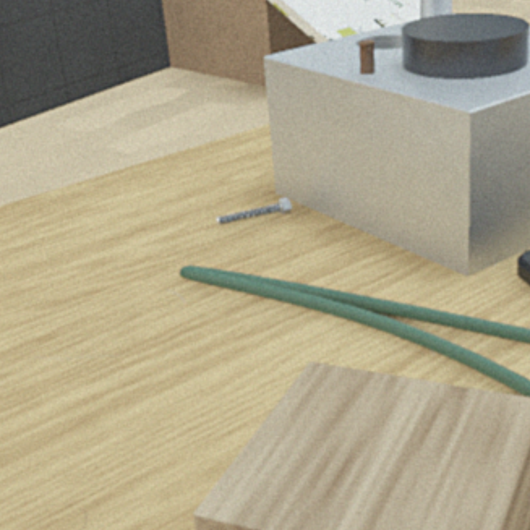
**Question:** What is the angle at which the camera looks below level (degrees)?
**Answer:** ~26°

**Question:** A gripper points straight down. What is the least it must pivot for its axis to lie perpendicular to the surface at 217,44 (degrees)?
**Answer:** ~90°

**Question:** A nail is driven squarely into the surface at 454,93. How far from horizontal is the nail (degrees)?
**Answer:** ~90°

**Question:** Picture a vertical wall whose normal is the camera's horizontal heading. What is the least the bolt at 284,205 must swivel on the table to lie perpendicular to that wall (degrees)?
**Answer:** ~72°

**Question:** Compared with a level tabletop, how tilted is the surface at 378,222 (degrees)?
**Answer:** ~90°

